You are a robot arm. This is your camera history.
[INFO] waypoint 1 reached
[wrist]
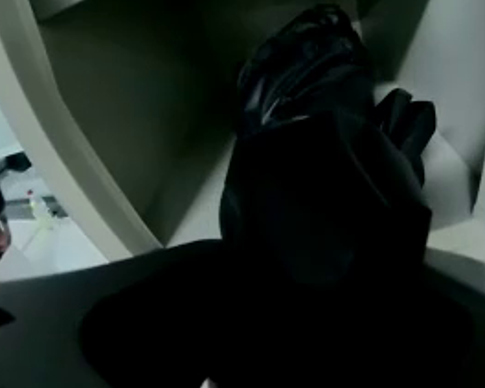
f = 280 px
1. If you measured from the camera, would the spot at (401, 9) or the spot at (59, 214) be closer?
The nearer one is the spot at (401, 9).
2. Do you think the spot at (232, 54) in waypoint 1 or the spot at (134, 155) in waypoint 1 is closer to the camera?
Going with the spot at (134, 155) in waypoint 1.
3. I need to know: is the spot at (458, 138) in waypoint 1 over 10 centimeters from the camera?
Yes
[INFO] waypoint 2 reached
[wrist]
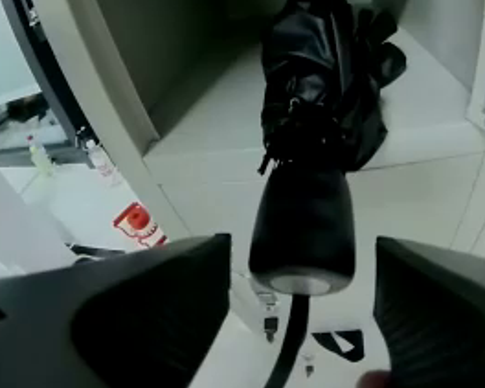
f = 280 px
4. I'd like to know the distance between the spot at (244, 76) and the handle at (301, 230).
Straight line: 23.1 centimeters.
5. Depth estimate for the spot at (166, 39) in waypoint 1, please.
Roughly 32.9 centimeters.
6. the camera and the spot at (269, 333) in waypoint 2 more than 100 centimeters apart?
No
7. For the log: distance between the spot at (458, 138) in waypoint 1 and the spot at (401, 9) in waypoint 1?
Roughly 15.5 centimeters.
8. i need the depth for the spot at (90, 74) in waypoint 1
20.8 centimeters.
